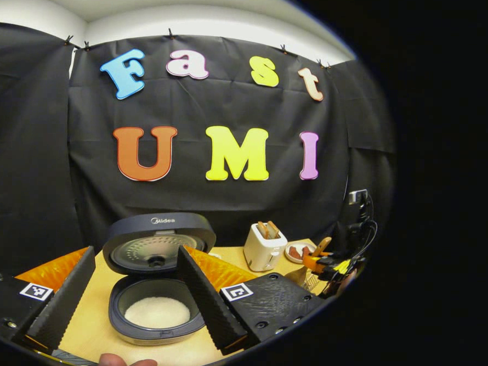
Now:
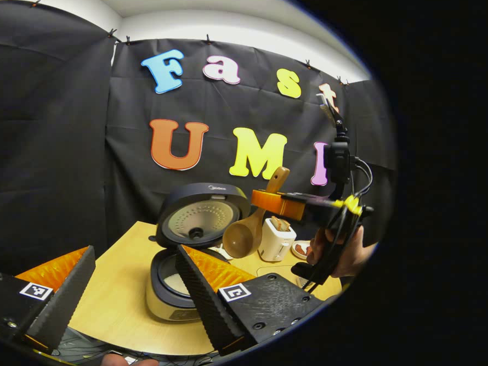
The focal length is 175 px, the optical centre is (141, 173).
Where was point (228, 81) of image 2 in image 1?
[195, 76]
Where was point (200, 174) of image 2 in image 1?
[174, 183]
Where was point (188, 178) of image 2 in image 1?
[162, 188]
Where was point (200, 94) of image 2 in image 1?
[165, 94]
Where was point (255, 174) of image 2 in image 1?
[236, 176]
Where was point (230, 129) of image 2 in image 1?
[202, 129]
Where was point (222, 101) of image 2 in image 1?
[190, 99]
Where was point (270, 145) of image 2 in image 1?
[249, 142]
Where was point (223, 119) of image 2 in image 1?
[194, 119]
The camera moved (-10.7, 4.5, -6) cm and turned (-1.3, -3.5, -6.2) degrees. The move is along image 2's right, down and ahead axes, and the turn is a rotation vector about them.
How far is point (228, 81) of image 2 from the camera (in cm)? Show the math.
Match in image 1: (195, 76)
Lens distortion: too large to triangulate
Depth ≈ 75.0 cm
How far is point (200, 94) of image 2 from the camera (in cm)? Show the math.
Match in image 1: (165, 94)
Lens distortion: too large to triangulate
Depth ≈ 81.8 cm
